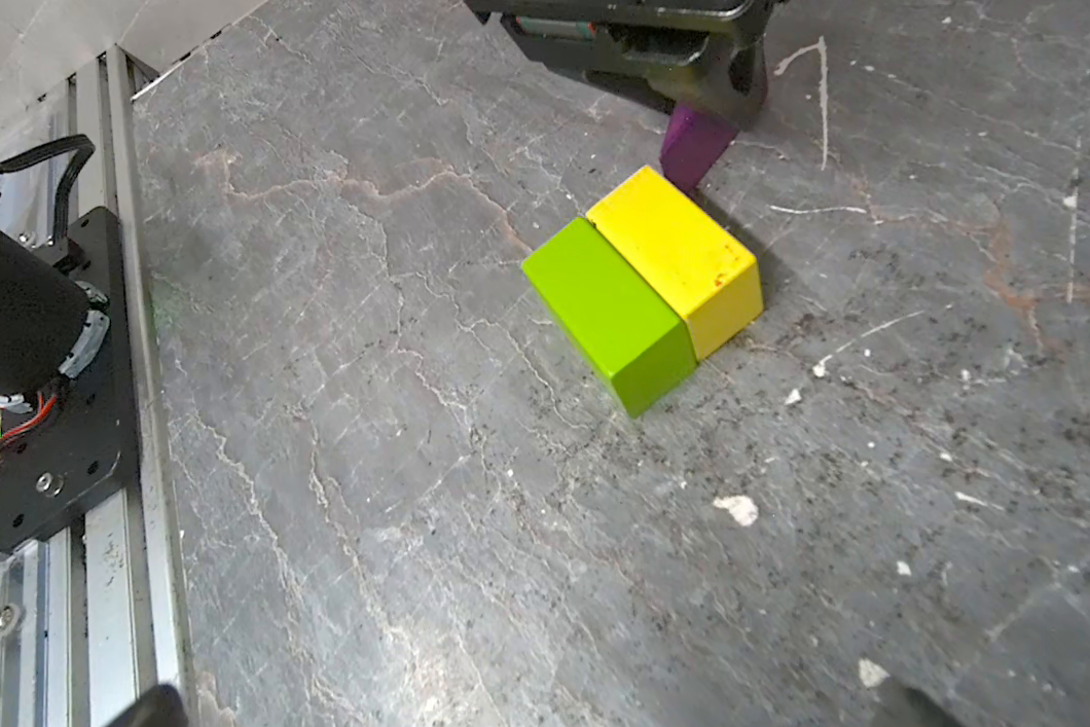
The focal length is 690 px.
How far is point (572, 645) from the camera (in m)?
0.208
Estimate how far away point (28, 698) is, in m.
0.267
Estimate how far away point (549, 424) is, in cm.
24.9
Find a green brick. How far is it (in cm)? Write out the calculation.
Pixel: (611, 310)
Opposite edges: (555, 236), (672, 387)
Size in the image = √((672 - 555)² + (387 - 236)²) = 191 px
True size ≈ 6.5 cm
Depth = focal length · true size / size in the image = 690 · 6.5 / 191 = 23.5 cm
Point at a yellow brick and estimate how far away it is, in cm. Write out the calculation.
Pixel: (665, 237)
Opposite edges: (627, 181), (742, 328)
Size in the image = √((742 - 627)² + (328 - 181)²) = 187 px
True size ≈ 6.4 cm
Depth = focal length · true size / size in the image = 690 · 6.4 / 187 = 23.6 cm
